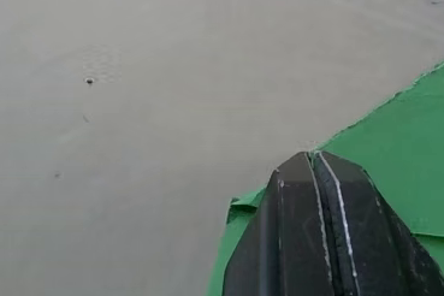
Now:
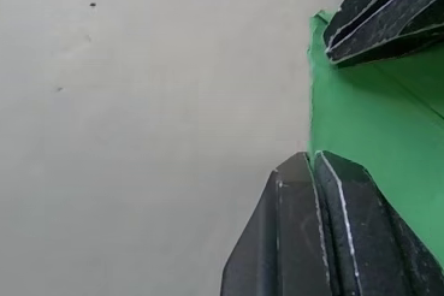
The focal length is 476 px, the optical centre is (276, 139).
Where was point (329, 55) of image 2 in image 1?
moved
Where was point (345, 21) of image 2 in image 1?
moved
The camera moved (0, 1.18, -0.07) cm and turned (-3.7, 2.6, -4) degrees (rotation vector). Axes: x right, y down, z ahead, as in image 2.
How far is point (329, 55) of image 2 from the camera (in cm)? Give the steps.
In image 1: it moved, so can't triangulate
Depth: about 11.6 cm
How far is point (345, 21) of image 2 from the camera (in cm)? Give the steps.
In image 1: it moved, so can't triangulate
Depth: about 10.8 cm
